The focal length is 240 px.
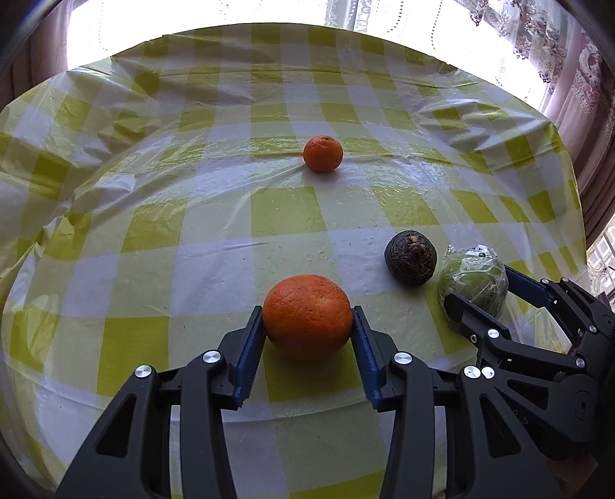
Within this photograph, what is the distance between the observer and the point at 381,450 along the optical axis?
92 millimetres

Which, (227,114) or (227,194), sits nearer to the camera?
(227,194)

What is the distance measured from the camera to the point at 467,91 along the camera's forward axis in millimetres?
345

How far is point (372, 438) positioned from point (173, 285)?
0.501ft

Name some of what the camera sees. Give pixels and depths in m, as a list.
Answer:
- big orange [308,315]: 0.097 m

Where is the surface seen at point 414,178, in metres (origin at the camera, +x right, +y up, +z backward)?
(0.121, 0.087, -0.243)

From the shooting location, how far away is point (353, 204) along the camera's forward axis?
7.94 inches

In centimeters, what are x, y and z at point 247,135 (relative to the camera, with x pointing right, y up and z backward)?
(-7.7, 15.0, -26.4)

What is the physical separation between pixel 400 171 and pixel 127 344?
0.30m

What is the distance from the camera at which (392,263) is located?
5.99 inches

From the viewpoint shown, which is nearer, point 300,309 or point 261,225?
point 300,309

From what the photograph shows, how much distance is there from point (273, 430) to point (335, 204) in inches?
6.85

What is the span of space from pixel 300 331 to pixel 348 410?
0.190 ft

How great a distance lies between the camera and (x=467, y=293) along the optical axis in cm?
13.0

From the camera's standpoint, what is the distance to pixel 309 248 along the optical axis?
0.549 ft

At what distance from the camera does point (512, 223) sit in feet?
0.75

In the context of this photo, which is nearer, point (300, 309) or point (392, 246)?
point (300, 309)

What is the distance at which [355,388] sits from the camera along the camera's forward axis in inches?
4.49
